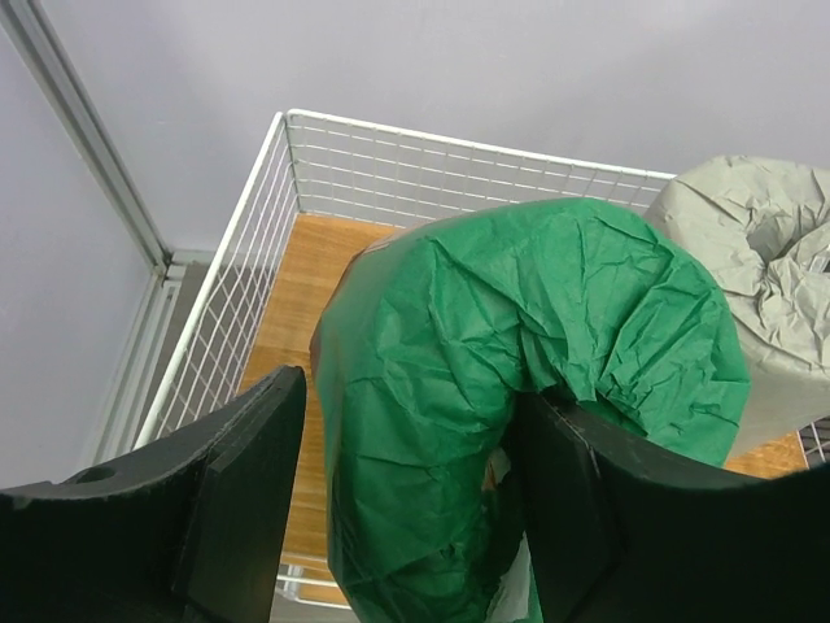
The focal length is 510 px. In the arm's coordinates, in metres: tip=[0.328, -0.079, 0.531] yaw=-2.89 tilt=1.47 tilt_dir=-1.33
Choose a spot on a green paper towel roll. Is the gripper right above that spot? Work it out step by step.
Green paper towel roll: at (518, 325)
Going straight down, the gripper lands at: (404, 376)
Error right in the image ≈ 0.022 m
Error up in the image ≈ -0.008 m (measured parallel to the ground, though from here the point appears above the landing spot)
Image right, in the arm's axes = (cos(yaw), sin(yaw)) = (cos(-2.89), sin(-2.89)) = (-0.969, -0.249)
Image up, in the arm's axes = (-sin(yaw), cos(yaw)) = (0.249, -0.969)
Move = error right · image right + error up · image up = 0.022 · (-0.969, -0.249) + (-0.008) · (0.249, -0.969) = (-0.023, 0.002) m
Target = tip + move = (0.328, -0.079) + (-0.023, 0.002) = (0.305, -0.077) m
Length of the move = √((-0.023)² + 0.002²) = 0.023 m
Lined up (within 0.02 m)? 0.023 ≥ 0.02, so no
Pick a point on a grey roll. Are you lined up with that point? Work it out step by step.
Grey roll: at (767, 247)
Going straight down, the gripper lands at: (404, 376)
Error right in the image ≈ 0.130 m
Error up in the image ≈ 0.053 m
Image right, in the arm's axes = (cos(yaw), sin(yaw)) = (cos(-2.89), sin(-2.89)) = (-0.969, -0.249)
Image up, in the arm's axes = (-sin(yaw), cos(yaw)) = (0.249, -0.969)
Move = error right · image right + error up · image up = 0.130 · (-0.969, -0.249) + 0.053 · (0.249, -0.969) = (-0.113, -0.084) m
Target = tip + move = (0.328, -0.079) + (-0.113, -0.084) = (0.215, -0.163) m
Length of the move = √((-0.113)² + (-0.084)²) = 0.141 m
Lined up (within 0.02 m)? 0.141 ≥ 0.02, so no
